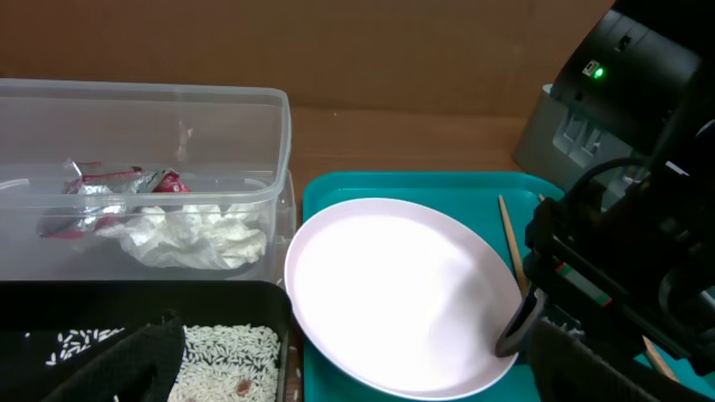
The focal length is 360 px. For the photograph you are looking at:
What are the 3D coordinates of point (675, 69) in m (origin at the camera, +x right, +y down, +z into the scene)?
(0.139, -0.058, 0.158)

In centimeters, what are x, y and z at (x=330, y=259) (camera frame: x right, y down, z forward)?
(-2.4, 4.9, 30.9)

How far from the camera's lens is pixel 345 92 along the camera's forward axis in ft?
1.942

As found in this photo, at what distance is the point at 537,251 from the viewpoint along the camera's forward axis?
194mm

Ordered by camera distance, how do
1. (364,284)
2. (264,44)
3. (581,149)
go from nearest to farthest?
(364,284), (581,149), (264,44)

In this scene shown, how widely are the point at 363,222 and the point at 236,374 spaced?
171mm

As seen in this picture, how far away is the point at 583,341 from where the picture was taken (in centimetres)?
7.7

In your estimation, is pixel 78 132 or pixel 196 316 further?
pixel 78 132

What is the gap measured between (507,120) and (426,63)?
176 millimetres

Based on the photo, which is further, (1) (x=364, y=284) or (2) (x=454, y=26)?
(2) (x=454, y=26)

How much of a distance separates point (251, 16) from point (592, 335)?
1.790ft

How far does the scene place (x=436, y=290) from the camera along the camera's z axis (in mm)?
301

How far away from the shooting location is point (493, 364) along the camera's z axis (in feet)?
0.812

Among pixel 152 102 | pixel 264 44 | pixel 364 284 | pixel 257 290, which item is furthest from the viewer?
pixel 264 44

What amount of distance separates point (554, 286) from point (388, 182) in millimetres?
246

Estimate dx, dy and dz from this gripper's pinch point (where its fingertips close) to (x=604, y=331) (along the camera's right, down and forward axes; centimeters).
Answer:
(13.0, 3.4, 9.3)

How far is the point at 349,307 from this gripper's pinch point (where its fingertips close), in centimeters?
19.0

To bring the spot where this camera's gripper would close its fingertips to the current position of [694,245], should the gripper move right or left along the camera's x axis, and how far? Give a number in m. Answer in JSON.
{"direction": "right", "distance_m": 0.154}

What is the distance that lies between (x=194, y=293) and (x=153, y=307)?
32 mm

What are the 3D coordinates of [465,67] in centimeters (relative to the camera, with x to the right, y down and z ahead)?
(17.2, -21.8, 58.4)

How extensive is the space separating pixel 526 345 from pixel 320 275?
158mm

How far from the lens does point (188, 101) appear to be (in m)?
0.358

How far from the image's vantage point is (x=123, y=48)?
530 millimetres

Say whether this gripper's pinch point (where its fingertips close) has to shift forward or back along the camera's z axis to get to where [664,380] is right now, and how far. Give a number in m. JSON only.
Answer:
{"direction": "back", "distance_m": 0.033}

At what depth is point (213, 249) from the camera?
0.906 ft

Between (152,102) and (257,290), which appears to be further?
(152,102)

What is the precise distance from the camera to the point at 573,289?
0.621 ft
